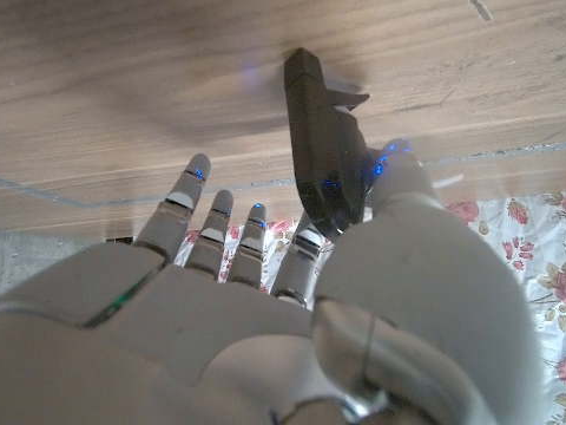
- the surface at (553, 72) vs the surface at (497, 202) nearer camera: the surface at (553, 72)
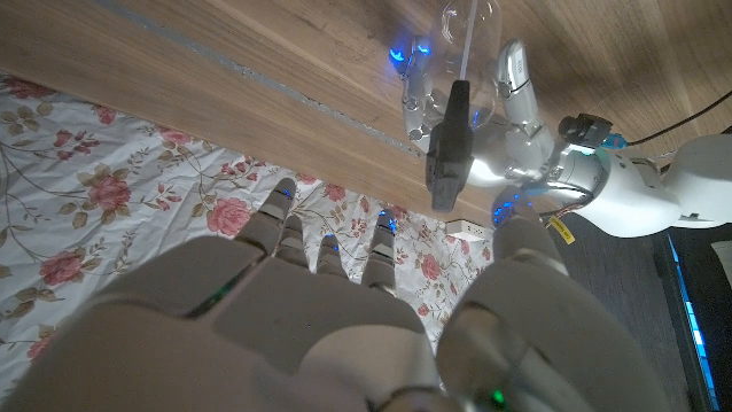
- the surface at (633, 262) vs the surface at (615, 131) nearer camera: the surface at (615, 131)
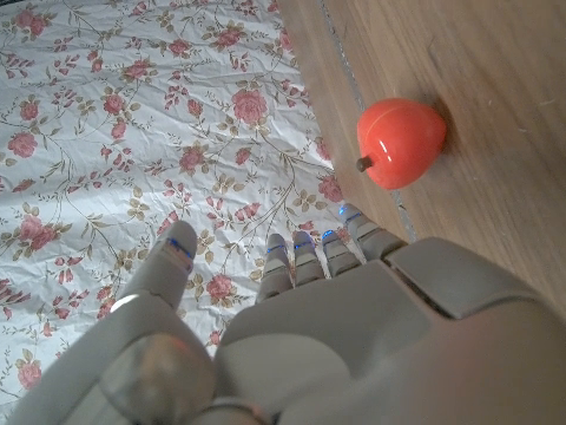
- the surface at (295, 65) vs the ball seen at (401, 141) nearer camera: the ball seen at (401, 141)
